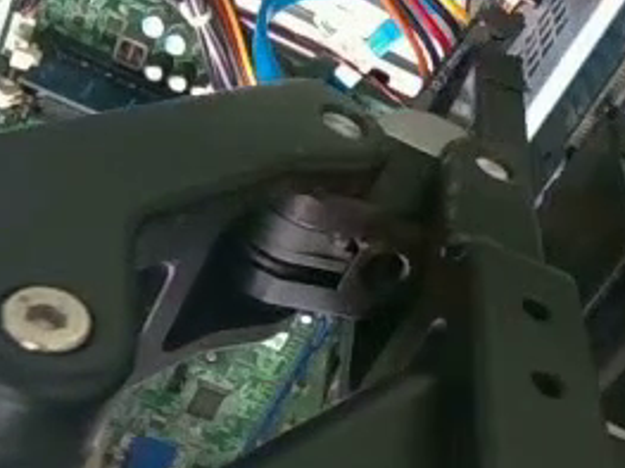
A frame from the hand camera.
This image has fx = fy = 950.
From the viewpoint of this photo, the surface at [155, 207] is 88 mm away.
Comparing how far the surface at [236, 447] and the surface at [464, 457] are from the camera, the nearer is the surface at [464, 457].
The surface at [597, 288] appears at a camera distance of 124 mm.
Of the surface at [312, 105] and the surface at [89, 464], the camera is farther from the surface at [312, 105].
The camera is separated from the surface at [139, 143] by 95 mm.
